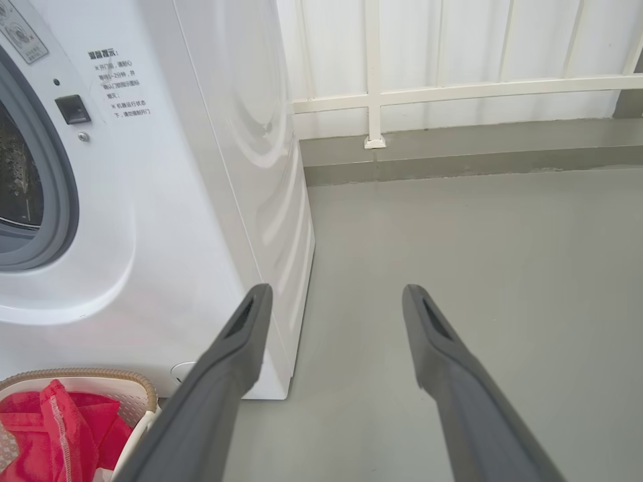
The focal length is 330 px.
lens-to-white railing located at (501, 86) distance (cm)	102.4
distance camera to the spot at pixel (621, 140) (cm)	96.3
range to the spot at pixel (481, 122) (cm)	118.6
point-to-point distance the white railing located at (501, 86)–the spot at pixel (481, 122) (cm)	17.2
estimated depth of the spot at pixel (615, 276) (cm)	63.6
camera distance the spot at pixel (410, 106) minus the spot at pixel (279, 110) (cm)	62.2
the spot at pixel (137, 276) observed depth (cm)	36.4
